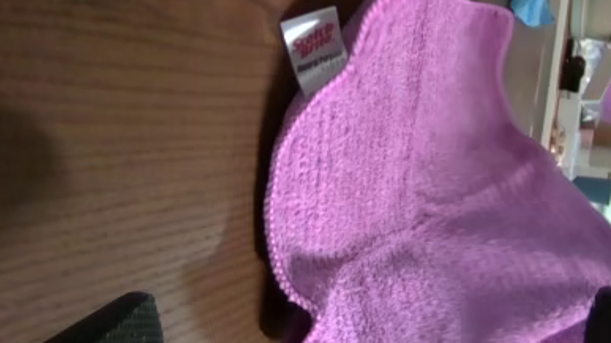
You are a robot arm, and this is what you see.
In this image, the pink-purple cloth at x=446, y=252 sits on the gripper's right.
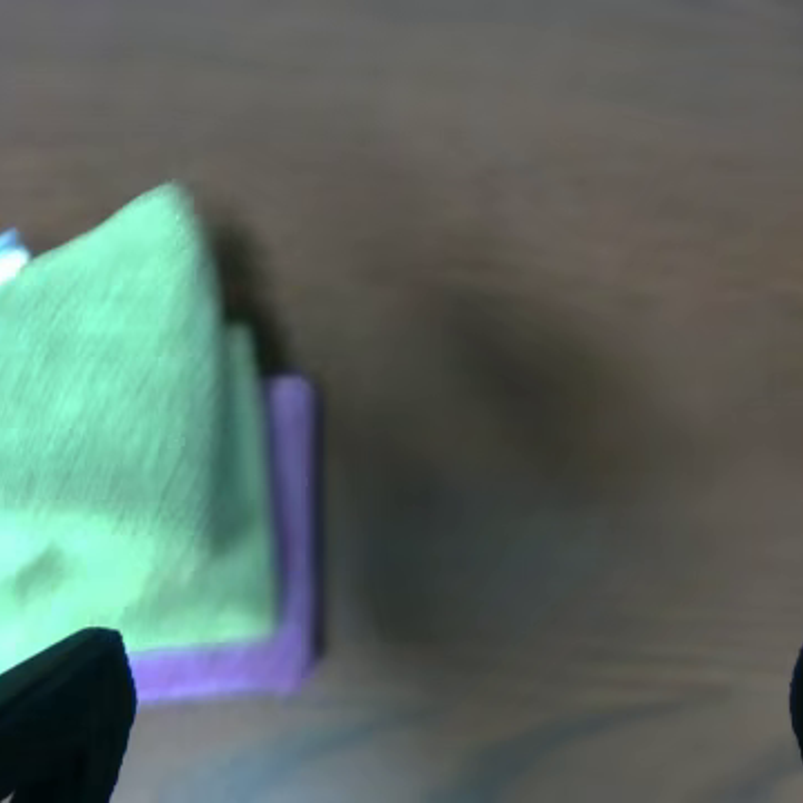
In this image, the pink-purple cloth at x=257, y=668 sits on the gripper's left.
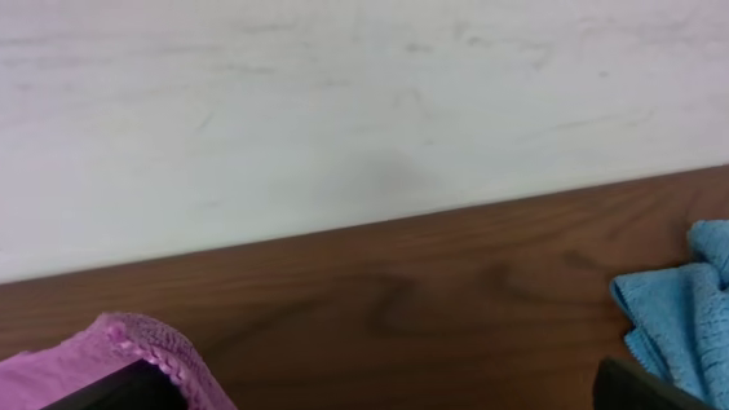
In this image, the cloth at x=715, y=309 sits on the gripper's right.
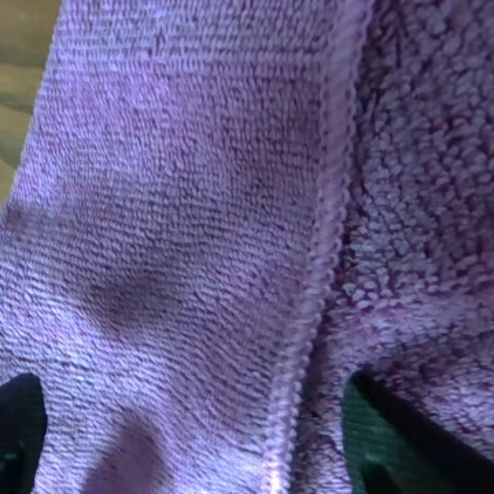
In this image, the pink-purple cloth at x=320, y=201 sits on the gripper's right.
